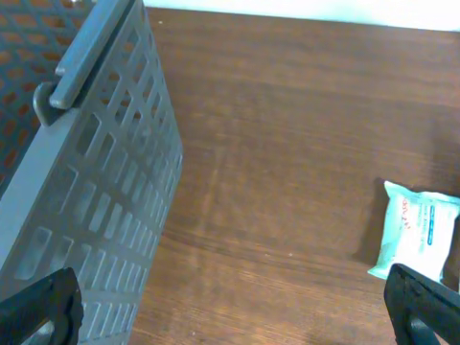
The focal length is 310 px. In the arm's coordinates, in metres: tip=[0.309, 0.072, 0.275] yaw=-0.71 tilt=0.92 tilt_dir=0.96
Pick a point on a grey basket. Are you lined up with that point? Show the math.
Grey basket: pixel (109, 192)
Where the gripper would land if lowered vertically: (263, 314)
Error right in the image ≈ -0.106 m
Error up in the image ≈ 0.077 m
Image right, in the arm's axes = (cos(yaw), sin(yaw)) = (cos(-0.71), sin(-0.71)) = (0.758, -0.652)
Image up, in the arm's axes = (-sin(yaw), cos(yaw)) = (0.652, 0.758)
Move = error right × image right + error up × image up = -0.106 × (0.758, -0.652) + 0.077 × (0.652, 0.758) = (-0.030, 0.127) m
Goal = tip + move = (0.309, 0.072) + (-0.030, 0.127) = (0.279, 0.199) m
Distance to move = √((-0.030)² + 0.127²) = 0.130 m
Lined up (within 0.02 m)? 0.130 ≥ 0.02, so no
